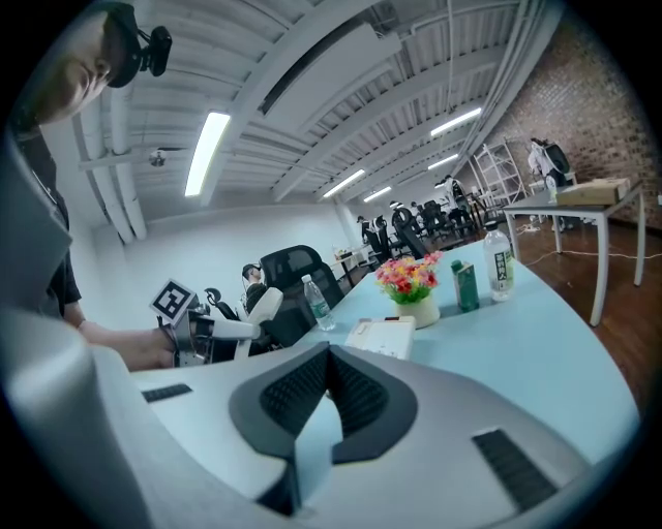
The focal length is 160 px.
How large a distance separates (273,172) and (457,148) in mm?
5324

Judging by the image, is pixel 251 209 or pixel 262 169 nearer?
pixel 262 169

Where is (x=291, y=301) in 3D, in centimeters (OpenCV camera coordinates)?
(-17.3, 16.0, 66.4)

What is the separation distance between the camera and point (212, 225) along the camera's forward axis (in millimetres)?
2300

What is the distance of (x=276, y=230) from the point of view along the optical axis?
10.592ft

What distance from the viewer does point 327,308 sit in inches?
22.58

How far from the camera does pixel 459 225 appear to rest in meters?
2.748

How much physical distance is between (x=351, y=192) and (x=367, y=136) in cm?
205.2

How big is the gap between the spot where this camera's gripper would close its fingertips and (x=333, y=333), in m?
0.473

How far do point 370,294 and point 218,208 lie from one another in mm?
3062

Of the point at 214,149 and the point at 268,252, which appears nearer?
the point at 214,149

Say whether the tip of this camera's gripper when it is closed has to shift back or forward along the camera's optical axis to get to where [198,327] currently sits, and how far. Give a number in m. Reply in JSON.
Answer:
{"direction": "forward", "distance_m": 0.080}

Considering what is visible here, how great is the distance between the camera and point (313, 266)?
32.15 inches

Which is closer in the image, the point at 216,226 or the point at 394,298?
the point at 394,298

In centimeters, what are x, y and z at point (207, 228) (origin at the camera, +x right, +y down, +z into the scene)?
(-209.3, -61.0, 222.4)

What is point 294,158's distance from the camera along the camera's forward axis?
262.1 cm

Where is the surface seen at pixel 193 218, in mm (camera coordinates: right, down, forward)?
(-2292, -776, 2077)

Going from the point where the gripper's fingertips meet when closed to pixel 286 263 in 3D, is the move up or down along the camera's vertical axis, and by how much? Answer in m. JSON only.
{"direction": "up", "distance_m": 0.056}

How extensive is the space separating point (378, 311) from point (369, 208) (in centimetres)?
488.3

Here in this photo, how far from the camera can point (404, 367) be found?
74mm

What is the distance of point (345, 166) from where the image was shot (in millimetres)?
3658

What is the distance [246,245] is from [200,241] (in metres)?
0.819

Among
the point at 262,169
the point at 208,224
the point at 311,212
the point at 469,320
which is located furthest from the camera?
the point at 311,212

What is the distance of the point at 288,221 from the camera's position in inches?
137.74

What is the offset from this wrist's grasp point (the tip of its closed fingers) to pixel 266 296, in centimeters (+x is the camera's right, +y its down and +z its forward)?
(-11.2, 0.5, 16.7)

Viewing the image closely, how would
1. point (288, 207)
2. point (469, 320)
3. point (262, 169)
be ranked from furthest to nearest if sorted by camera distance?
point (288, 207) > point (262, 169) > point (469, 320)

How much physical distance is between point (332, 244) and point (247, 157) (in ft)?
9.498
